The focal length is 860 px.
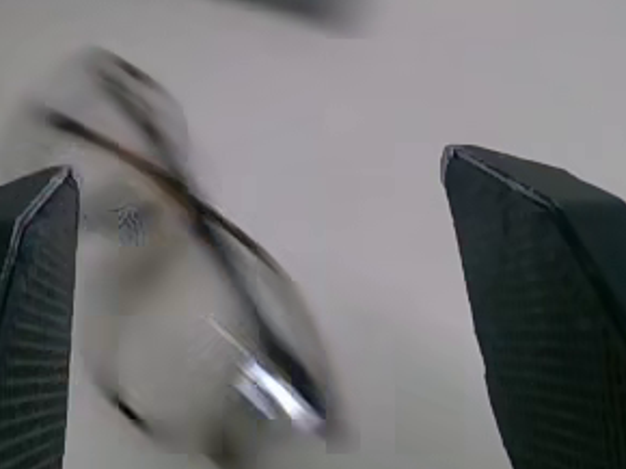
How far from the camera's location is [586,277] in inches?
2.90

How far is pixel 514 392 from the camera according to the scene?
8.8cm

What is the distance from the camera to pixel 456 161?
101 millimetres

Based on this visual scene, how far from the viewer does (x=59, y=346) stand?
8.4 centimetres

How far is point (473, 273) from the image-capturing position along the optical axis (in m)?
0.100

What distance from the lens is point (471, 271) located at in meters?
0.101
